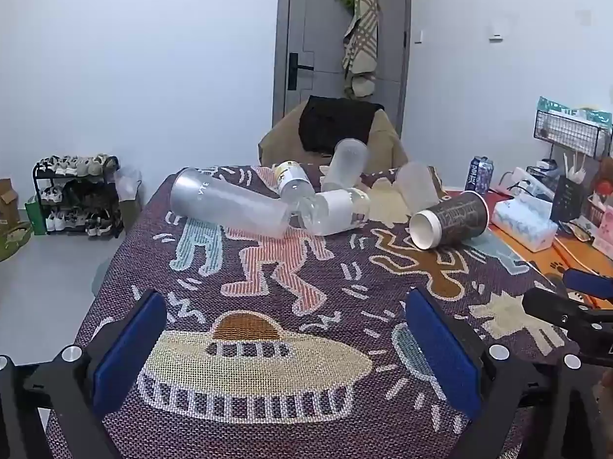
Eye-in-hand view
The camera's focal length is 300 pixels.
(1) From the camera's point of view, which is nearer: the patterned cloth seen at (x=285, y=399) or the frosted cup seen at (x=199, y=196)?
Solution: the patterned cloth
(2) Looking at the picture, what's the actual width of the frosted cup seen at (x=199, y=196) (centimetres)?
Solution: 6.8 cm
(3) Could you tell me how far apart the frosted cup seen at (x=199, y=196) and the black garment seen at (x=329, y=121) really are (centimetres)?
Solution: 82.4 cm
(4) i need the depth for the black garment seen at (x=329, y=121)
(in centimetres)
Solution: 115.6 cm
